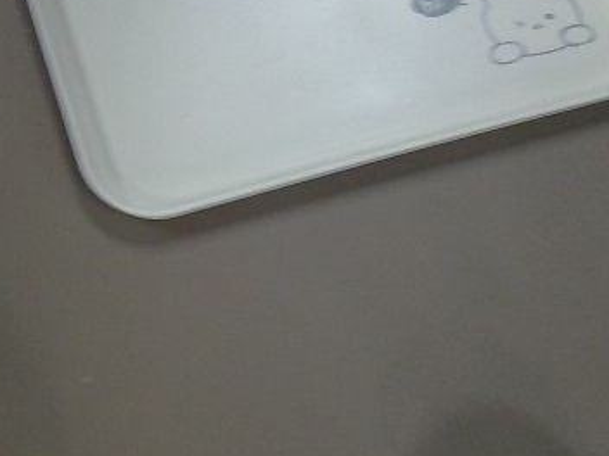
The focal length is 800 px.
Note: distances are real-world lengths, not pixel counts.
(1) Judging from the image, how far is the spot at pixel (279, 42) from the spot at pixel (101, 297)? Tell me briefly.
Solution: Just about 0.159 meters.
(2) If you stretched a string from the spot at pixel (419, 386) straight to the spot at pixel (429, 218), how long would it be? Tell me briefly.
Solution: Around 0.082 meters, point to point.
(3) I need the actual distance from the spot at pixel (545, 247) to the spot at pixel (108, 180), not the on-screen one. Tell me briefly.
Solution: Around 0.214 meters.
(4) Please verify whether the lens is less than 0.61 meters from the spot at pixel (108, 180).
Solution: yes
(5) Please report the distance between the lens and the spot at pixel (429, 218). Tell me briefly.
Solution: Its depth is about 0.397 meters.
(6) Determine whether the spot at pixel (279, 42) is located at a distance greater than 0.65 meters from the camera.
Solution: no
